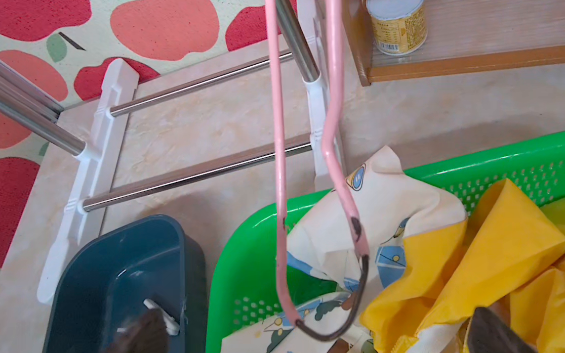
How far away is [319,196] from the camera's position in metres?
0.307

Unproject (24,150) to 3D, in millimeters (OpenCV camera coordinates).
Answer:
(-487, -52, 707)

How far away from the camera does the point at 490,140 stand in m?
0.361

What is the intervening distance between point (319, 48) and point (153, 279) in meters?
0.359

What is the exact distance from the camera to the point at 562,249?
9.22 inches

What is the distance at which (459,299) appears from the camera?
239mm

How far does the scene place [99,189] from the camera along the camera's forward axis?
1.785 ft

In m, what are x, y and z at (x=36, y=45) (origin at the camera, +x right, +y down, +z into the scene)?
(-0.426, -0.220, 0.623)

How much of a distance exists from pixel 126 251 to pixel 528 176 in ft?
1.475

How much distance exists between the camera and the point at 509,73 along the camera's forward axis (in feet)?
1.249

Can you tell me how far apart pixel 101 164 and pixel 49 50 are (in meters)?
0.250

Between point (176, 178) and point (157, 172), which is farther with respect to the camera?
point (157, 172)

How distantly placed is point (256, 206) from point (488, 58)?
33.9 centimetres

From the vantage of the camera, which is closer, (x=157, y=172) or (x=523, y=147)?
(x=523, y=147)

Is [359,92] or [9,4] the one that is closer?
[359,92]

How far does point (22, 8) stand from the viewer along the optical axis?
0.561m

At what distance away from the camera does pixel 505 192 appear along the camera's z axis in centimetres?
24.6
